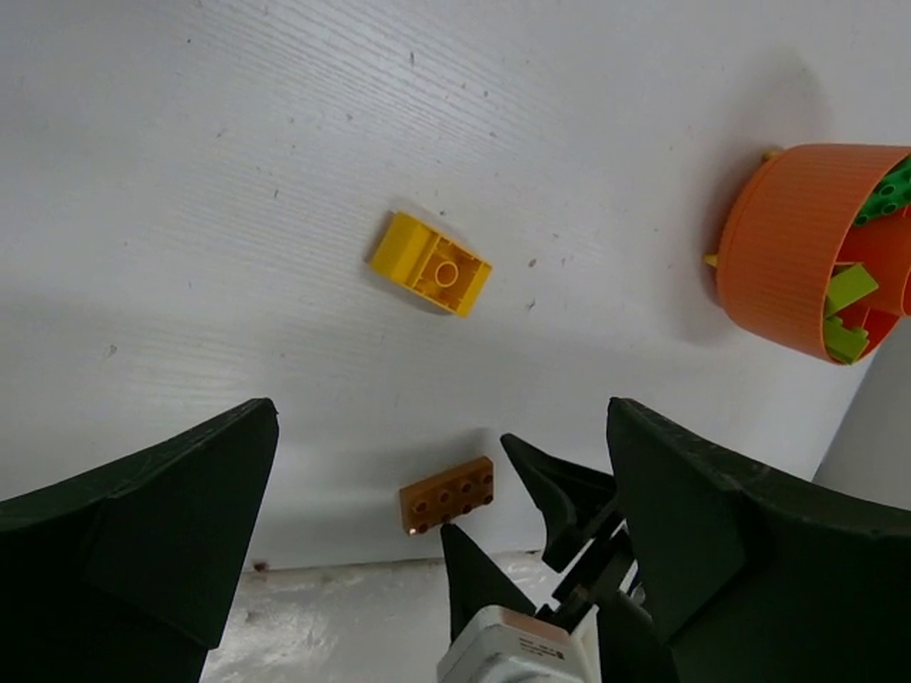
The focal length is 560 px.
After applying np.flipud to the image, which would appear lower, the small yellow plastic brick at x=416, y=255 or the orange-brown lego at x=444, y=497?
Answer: The small yellow plastic brick.
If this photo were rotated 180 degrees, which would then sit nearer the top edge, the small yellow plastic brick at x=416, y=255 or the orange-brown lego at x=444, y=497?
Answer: The orange-brown lego.
